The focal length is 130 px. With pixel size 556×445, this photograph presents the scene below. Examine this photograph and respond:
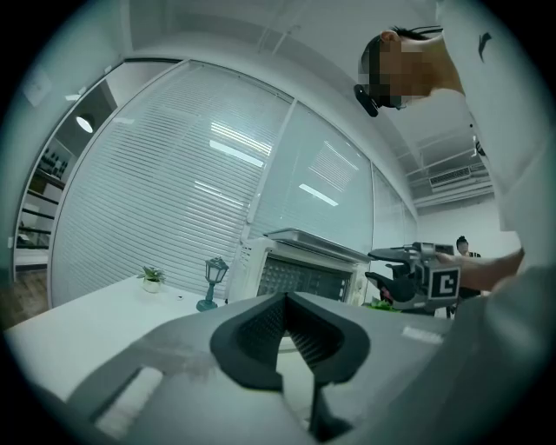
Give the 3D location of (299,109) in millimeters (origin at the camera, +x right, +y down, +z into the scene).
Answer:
(168, -968, 893)

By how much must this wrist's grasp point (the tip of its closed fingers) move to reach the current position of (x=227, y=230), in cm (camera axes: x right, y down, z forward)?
(-24.0, -2.5, 45.0)

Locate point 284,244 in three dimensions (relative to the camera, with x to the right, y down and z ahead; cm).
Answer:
(1.2, 4.7, 30.0)

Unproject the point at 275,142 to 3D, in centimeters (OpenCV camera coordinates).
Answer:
(-2.2, -51.2, 73.6)

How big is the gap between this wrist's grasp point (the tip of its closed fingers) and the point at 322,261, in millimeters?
258

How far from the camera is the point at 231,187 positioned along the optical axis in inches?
23.36

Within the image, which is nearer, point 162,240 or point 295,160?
point 162,240

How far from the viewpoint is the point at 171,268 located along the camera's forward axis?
440 mm

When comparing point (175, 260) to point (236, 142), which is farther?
point (236, 142)

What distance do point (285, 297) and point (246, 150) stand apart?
742 mm

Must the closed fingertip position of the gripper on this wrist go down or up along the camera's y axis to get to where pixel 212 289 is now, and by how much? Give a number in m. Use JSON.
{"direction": "down", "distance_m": 0.168}

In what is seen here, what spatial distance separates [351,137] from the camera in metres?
1.14

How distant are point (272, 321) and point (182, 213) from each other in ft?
1.95

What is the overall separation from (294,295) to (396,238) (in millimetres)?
1925

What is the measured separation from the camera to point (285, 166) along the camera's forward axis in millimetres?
735

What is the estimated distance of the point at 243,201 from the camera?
23.97 inches

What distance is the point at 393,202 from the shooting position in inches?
56.24

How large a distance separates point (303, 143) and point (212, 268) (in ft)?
3.03

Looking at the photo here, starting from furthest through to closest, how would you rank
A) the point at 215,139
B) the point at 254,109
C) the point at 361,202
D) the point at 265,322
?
the point at 361,202
the point at 254,109
the point at 215,139
the point at 265,322

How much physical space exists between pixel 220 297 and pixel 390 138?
302.7 cm

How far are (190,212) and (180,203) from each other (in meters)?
0.06

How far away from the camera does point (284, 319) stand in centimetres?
9.5

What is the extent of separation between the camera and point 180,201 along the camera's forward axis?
491mm

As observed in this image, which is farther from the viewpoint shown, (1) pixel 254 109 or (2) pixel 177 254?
(1) pixel 254 109

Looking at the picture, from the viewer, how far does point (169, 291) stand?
1.246ft

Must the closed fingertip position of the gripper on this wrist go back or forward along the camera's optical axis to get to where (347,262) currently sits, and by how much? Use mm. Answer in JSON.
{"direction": "forward", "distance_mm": 268}

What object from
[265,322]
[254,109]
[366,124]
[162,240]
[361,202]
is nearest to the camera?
[265,322]
